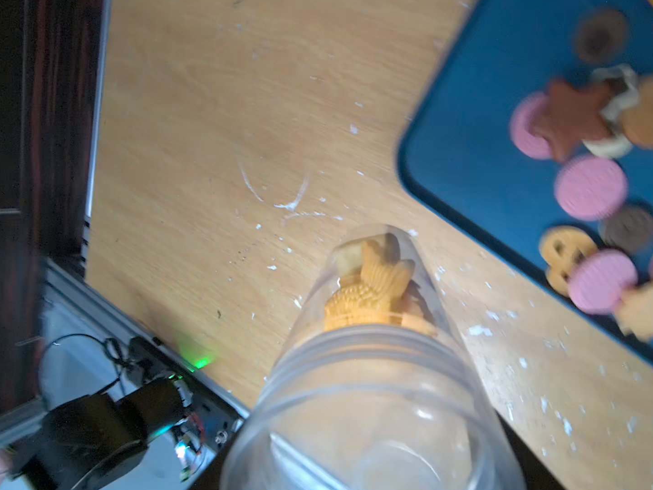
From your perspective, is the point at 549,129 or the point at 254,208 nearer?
the point at 549,129

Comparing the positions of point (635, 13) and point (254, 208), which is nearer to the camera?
point (635, 13)

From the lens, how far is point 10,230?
50.6 centimetres

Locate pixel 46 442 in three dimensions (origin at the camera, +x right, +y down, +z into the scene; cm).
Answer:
(-26.4, 17.6, 32.7)

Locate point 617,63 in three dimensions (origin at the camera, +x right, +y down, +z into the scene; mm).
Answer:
(199, -116, 185)

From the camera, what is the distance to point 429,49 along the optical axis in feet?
0.807

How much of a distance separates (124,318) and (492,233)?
1.710 ft

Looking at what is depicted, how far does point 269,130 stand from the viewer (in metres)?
0.332

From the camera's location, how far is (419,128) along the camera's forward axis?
256 millimetres

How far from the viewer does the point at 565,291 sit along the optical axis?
0.698ft

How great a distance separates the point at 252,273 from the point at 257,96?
0.591 ft

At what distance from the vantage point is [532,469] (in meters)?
0.056

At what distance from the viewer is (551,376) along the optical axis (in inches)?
9.18

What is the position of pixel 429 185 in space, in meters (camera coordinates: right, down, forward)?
(0.092, -0.049, 0.258)

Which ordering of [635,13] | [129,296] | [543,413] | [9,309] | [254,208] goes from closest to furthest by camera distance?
[635,13] < [543,413] < [254,208] < [129,296] < [9,309]

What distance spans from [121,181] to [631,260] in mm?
568

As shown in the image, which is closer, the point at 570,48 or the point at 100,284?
the point at 570,48

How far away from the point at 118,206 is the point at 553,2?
1.744 feet

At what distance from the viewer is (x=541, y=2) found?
20.3cm

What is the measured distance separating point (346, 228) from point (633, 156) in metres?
0.230

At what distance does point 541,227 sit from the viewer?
0.723 ft

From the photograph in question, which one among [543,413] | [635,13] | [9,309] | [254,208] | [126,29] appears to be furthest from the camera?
[9,309]

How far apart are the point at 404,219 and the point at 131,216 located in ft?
1.255
